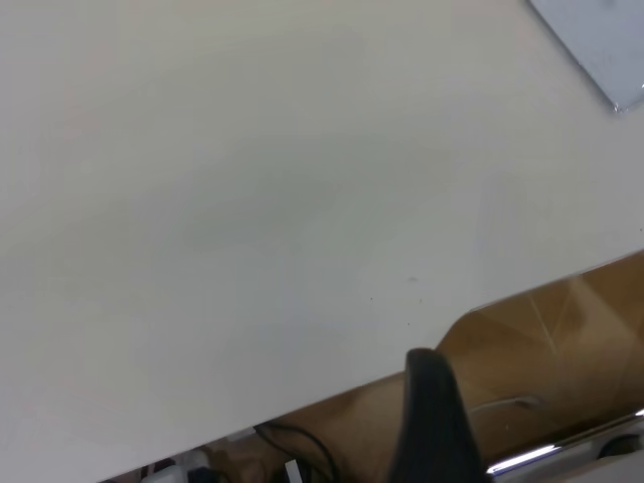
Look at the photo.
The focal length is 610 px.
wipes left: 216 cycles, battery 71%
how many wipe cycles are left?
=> 216 cycles
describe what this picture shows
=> A mostly empty white surface with a grey flat item at the top right corner, a brown area below its edge with some dark cables, and a blurry dark finger-like shape at the bottom.
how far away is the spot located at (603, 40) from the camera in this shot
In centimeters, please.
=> 49.2
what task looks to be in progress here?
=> No clear task is visible; the camera is just looking down over a mostly bare white surface.
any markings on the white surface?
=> a few tiny dark specks
